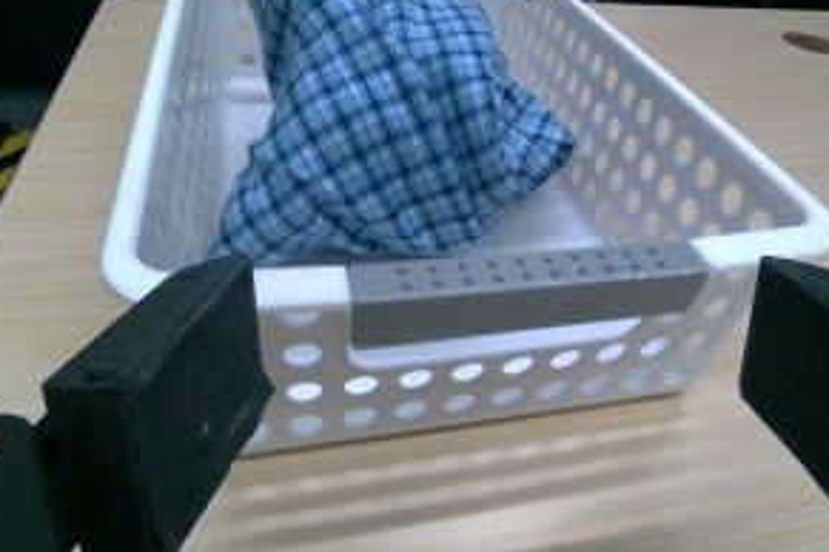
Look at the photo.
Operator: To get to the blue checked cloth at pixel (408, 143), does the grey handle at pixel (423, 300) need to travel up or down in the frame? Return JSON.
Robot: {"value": "up"}
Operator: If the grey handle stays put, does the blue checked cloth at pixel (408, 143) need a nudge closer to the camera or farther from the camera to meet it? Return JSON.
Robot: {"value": "closer"}
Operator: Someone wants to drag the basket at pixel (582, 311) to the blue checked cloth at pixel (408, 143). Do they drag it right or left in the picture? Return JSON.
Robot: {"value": "left"}
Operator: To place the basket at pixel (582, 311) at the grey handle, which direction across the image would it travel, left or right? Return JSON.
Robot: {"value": "left"}
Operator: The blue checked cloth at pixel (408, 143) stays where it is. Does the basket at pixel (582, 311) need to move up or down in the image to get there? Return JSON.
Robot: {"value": "up"}
